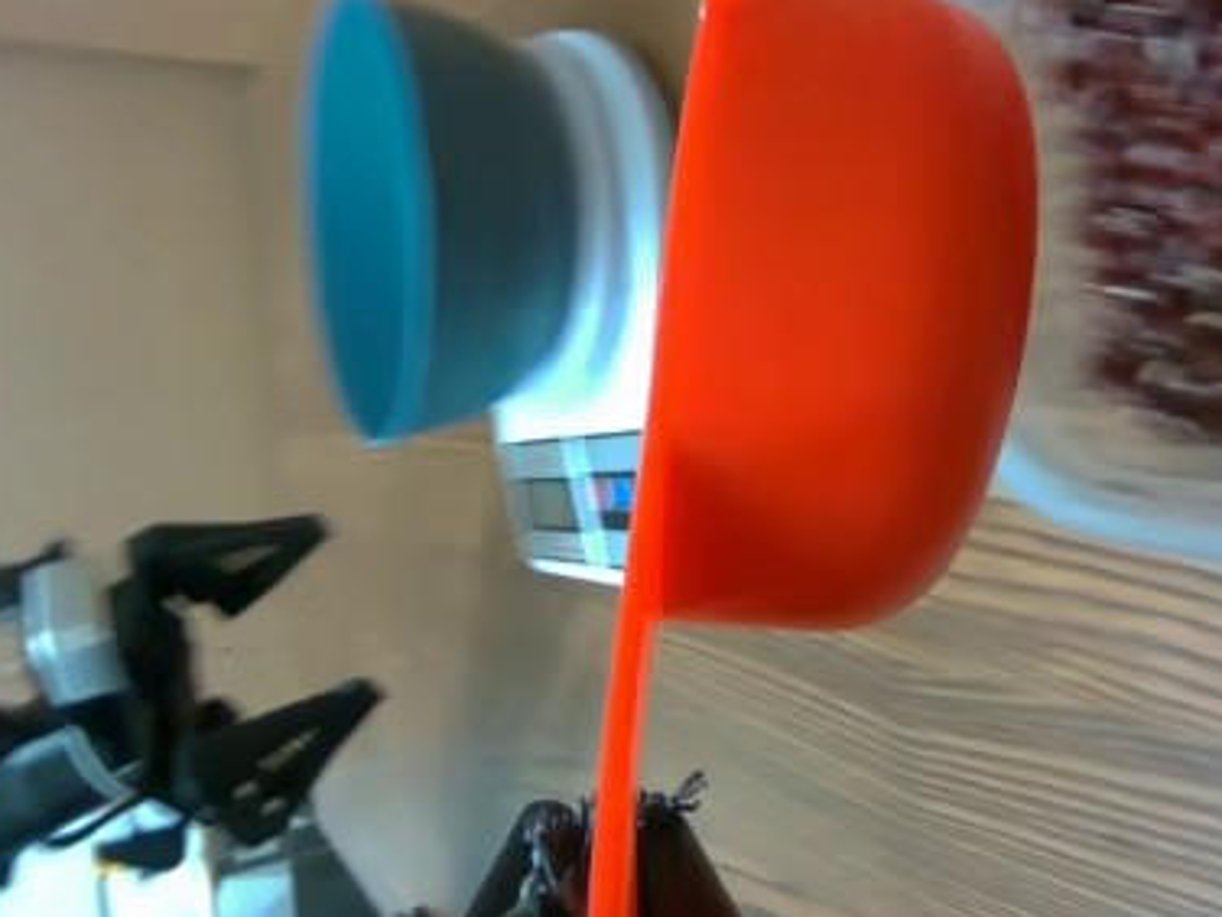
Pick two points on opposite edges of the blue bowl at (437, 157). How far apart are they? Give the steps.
True size ≈ 13.6 cm
Edges: (440, 14), (440, 424)
Apparent size = 424 − 14 = 410 px
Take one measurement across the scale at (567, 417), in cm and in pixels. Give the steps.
True size ≈ 22.3 cm
Edges: (557, 573), (604, 41)
Apparent size = √((604 − 557)² + (573 − 41)²) = 534 px
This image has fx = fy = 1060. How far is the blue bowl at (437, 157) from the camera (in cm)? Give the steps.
Depth = focal length × true size ÷ apparent size = 1060 × 13.6 ÷ 410 = 35.2 cm
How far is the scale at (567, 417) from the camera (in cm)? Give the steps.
Depth = focal length × true size ÷ apparent size = 1060 × 22.3 ÷ 534 = 44.3 cm
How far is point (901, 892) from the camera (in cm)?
31.4
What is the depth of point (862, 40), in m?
0.10
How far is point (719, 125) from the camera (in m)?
0.09
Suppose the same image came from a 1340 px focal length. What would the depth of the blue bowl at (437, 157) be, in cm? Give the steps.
Depth = focal length × true size ÷ apparent size = 1340 × 13.6 ÷ 410 = 44.4 cm
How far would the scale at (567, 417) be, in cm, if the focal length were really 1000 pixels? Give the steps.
Depth = focal length × true size ÷ apparent size = 1000 × 22.3 ÷ 534 = 41.8 cm
